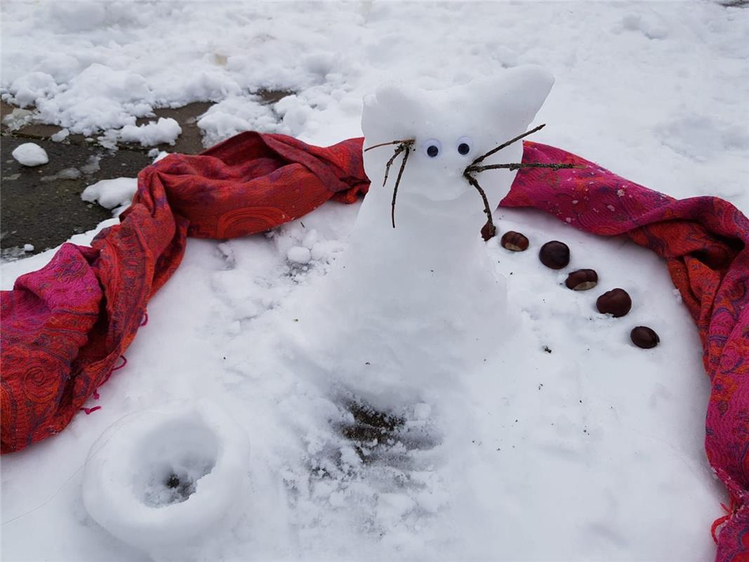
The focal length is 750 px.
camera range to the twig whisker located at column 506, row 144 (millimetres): 646
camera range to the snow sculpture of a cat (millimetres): 726
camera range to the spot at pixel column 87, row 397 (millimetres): 791
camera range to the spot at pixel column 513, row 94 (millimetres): 647
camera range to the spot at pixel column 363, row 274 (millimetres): 760
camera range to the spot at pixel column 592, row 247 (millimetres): 1014
